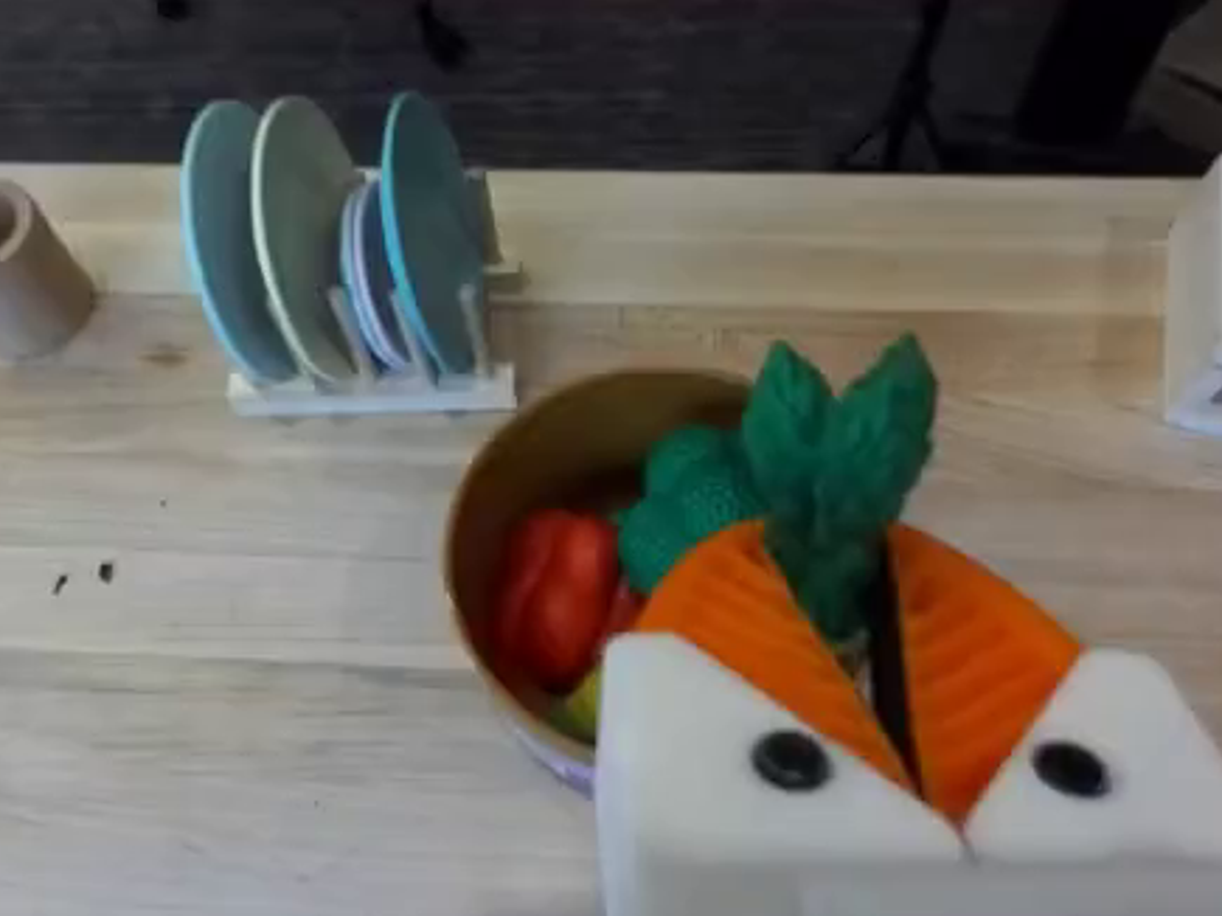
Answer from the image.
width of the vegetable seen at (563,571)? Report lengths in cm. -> About 3.9 cm
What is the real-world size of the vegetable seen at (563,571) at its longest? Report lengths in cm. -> About 6.1 cm
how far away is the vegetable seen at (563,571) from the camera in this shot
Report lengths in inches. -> About 13.8 in
